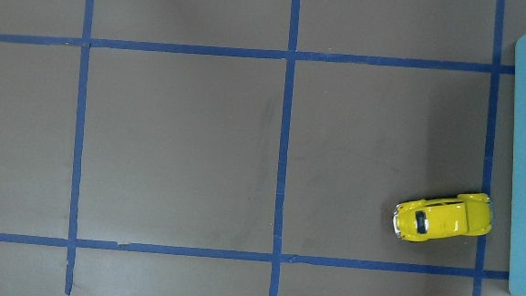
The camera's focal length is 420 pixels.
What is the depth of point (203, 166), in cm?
50.2
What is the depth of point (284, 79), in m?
0.496
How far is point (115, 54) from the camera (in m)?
0.501
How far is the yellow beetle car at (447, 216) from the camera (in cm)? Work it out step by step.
Actual size ≈ 10.7 cm
Edges: (393, 222), (491, 212)
Apparent size = √((491 - 393)² + (222 - 212)²) = 99 px
Depth = focal length · actual size / apparent size = 420 · 10.7 / 99 = 45.4 cm
